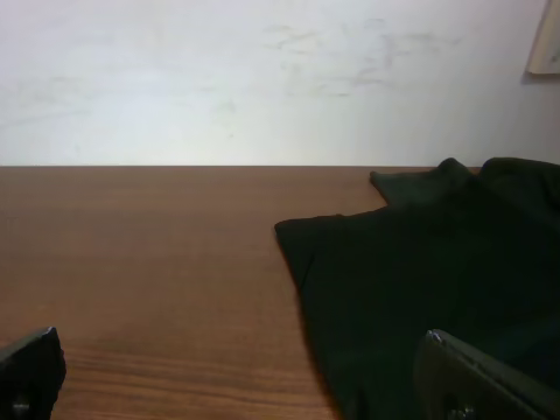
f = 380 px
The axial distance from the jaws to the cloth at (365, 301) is 0.204 m.
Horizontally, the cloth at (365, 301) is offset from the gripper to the right.
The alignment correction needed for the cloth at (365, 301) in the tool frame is 0.113 m to the right and 0.147 m down.
